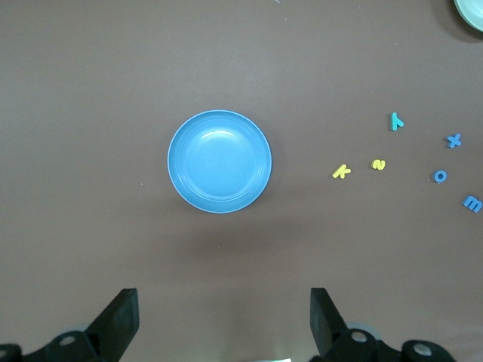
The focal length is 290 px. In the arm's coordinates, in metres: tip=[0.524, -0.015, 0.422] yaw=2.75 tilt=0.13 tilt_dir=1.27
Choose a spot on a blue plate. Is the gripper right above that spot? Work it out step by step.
Blue plate: at (219, 154)
Spot straight below the gripper: (235, 168)
Error right in the image ≈ -0.032 m
Error up in the image ≈ 0.029 m
Image right, in the arm's axes = (cos(yaw), sin(yaw)) = (cos(2.75), sin(2.75)) = (-0.924, 0.382)
Image up, in the arm's axes = (-sin(yaw), cos(yaw)) = (-0.382, -0.924)
Move = error right * image right + error up * image up = -0.032 * (-0.924, 0.382) + 0.029 * (-0.382, -0.924) = (0.018, -0.039) m
Goal = tip + move = (0.524, -0.015) + (0.018, -0.039) = (0.542, -0.054) m
Length of the move = sqrt(0.018^2 + (-0.039)^2) = 0.043 m
Lined up (within 0.02 m)? 0.043 >= 0.02, so no
